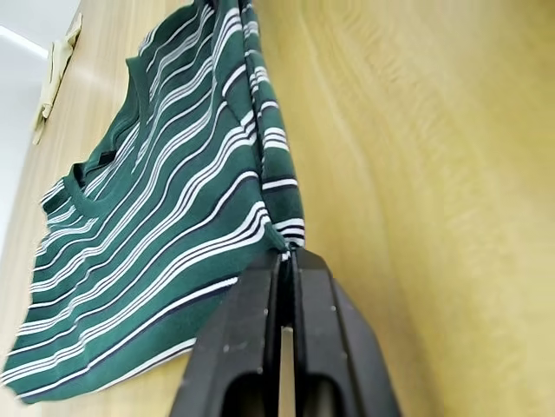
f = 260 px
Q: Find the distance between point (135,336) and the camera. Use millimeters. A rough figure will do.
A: The camera is 145 millimetres from point (135,336).
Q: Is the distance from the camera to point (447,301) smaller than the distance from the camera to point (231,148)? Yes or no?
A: yes
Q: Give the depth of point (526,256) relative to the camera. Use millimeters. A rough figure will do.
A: Somewhere near 75 millimetres.
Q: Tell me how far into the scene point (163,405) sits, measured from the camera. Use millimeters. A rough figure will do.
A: It's 140 millimetres away.
